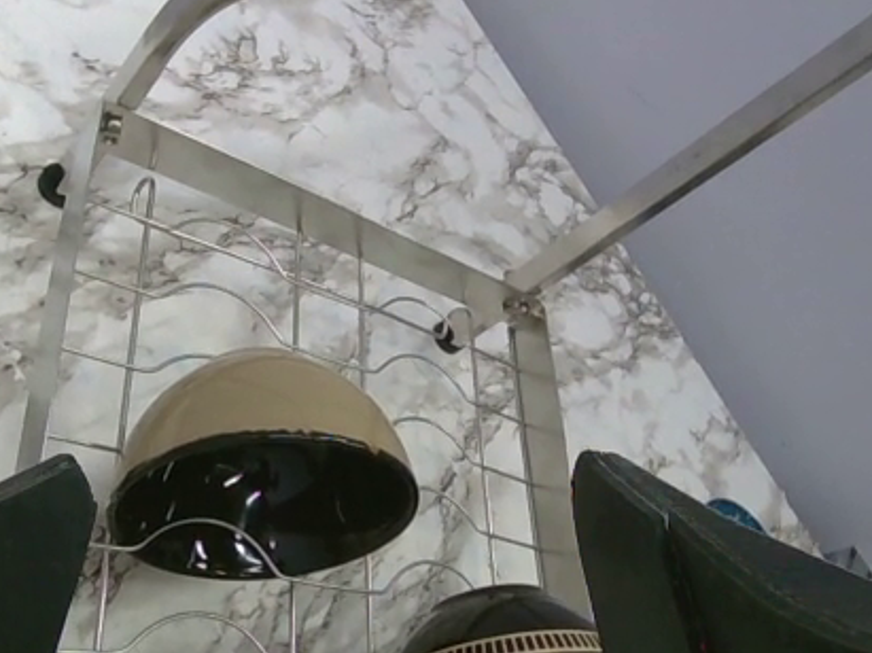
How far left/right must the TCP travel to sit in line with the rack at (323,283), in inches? left: 0.7in
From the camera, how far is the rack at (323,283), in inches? 19.9in
